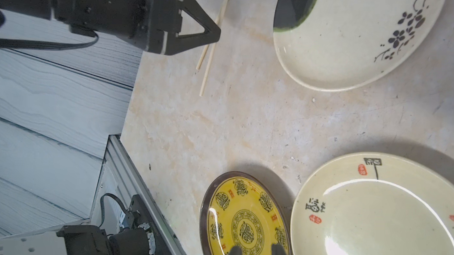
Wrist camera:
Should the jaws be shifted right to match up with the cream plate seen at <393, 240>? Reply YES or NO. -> YES
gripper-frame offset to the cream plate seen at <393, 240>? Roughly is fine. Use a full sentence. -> The TCP reaches the cream plate seen at <393, 240> after a tool-frame translation of 0.11 m right, 0.07 m down and 0.06 m forward.
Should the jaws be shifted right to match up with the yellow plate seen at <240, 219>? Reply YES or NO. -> NO
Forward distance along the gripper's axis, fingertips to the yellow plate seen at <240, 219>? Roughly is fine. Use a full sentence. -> To be level with the yellow plate seen at <240, 219>, the gripper must still advance 0.14 m.
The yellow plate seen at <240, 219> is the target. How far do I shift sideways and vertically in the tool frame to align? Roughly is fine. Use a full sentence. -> The in-plane displacement from the gripper axis to the yellow plate seen at <240, 219> amounts to 0.02 m left and 0.14 m down.
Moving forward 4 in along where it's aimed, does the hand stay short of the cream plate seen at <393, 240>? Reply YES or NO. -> NO
